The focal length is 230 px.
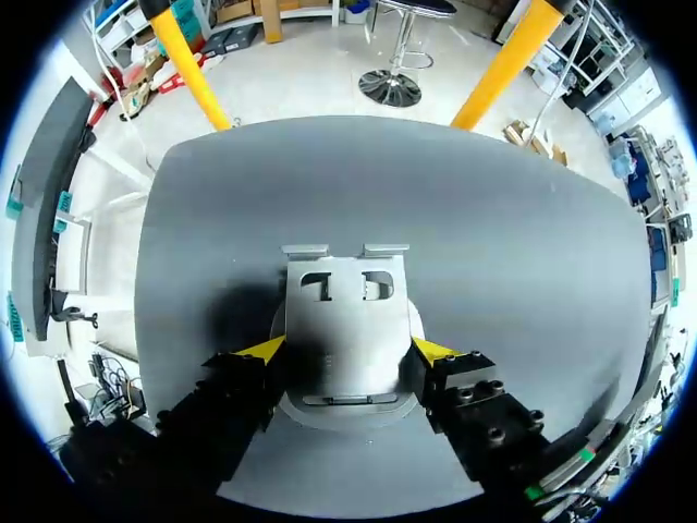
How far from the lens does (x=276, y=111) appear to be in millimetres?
1015

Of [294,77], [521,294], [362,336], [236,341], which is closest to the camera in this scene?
[362,336]

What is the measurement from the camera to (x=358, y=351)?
9.2 cm

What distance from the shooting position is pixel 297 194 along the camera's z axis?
15.4 cm

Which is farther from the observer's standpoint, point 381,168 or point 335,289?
point 381,168

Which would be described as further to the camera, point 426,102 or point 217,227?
point 426,102

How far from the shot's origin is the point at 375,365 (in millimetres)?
91

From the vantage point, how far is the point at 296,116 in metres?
1.016

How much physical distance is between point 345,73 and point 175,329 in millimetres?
1529

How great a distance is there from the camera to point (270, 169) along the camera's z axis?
6.13 inches

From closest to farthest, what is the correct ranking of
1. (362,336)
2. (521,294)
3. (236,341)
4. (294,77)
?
(362,336), (236,341), (521,294), (294,77)

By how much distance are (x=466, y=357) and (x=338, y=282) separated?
6.3cm

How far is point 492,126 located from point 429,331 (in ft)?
5.205

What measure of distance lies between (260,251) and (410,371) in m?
0.117

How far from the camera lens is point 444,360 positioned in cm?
7.5

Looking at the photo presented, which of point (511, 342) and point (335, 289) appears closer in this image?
point (335, 289)

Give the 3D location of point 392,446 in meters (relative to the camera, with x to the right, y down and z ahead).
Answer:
(0.033, 0.149, 0.131)

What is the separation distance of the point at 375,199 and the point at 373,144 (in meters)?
0.048

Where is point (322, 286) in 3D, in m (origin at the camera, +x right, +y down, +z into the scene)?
(-0.012, 0.014, 0.102)

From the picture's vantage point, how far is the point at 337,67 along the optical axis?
110.3 centimetres

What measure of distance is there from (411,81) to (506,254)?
1437 millimetres

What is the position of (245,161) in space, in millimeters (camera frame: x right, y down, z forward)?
(-82, -73, 155)

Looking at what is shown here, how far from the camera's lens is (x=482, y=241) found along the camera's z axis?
0.525 ft
